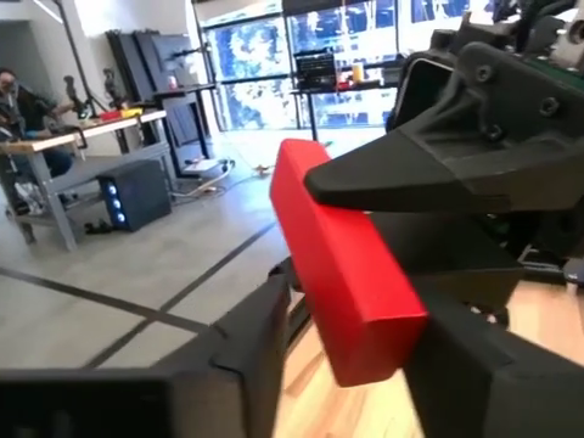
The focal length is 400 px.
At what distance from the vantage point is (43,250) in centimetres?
328.0

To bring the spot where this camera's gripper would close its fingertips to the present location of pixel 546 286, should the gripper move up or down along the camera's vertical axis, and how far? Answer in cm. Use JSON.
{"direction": "down", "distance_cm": 7.2}

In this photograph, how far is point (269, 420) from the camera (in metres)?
0.08

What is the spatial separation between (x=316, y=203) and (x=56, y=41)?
5.42m

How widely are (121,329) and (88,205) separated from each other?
71.27 inches

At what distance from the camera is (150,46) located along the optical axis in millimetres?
4301

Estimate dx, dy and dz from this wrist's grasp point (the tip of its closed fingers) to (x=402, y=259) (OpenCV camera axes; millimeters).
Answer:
(22, -7, 14)

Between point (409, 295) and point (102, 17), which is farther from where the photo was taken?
point (102, 17)

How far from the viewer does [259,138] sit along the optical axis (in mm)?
5148

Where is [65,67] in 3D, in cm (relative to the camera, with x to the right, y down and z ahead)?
(-256.4, -171.3, 448.6)

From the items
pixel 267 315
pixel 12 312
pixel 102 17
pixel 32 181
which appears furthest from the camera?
pixel 102 17

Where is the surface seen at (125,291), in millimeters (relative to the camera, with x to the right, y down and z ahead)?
(-1037, 453, 2472)

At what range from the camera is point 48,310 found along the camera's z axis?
7.773 ft

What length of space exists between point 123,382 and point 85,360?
2.19 metres

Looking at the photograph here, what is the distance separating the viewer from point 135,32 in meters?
4.36

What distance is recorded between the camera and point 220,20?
4734mm

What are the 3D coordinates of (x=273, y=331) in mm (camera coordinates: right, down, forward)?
(-4, 23, 79)

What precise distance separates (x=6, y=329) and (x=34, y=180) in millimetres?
1283

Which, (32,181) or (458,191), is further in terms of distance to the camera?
(32,181)

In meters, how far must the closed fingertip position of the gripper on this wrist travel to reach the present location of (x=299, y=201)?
0.03

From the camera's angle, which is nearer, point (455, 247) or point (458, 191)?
point (458, 191)

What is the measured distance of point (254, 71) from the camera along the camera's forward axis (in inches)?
190.36

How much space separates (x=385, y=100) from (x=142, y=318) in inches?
138.96

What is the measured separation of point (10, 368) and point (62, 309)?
19.25 inches

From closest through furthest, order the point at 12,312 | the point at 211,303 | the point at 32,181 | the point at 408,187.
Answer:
the point at 408,187 → the point at 211,303 → the point at 12,312 → the point at 32,181

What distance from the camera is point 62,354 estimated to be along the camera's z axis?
6.423ft

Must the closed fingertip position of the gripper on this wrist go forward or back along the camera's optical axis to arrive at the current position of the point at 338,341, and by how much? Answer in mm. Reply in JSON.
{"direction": "back", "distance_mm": 17}
